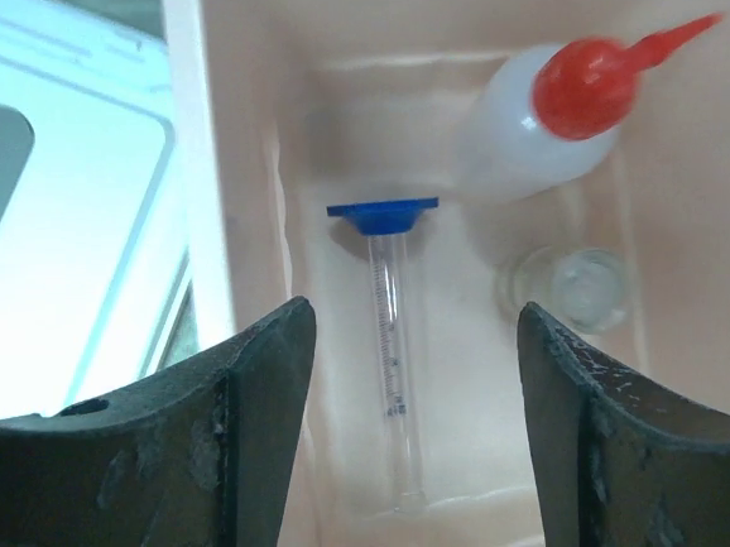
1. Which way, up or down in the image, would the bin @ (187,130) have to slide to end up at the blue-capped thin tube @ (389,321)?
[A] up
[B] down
B
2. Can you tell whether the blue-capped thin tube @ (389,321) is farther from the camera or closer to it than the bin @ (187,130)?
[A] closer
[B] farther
B
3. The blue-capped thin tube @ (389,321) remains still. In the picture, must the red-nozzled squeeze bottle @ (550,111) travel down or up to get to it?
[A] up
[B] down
B
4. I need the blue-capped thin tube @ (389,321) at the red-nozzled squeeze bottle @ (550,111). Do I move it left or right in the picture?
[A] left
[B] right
B
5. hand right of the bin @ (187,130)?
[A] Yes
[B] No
A
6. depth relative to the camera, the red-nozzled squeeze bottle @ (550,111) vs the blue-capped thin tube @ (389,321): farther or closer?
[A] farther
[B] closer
B
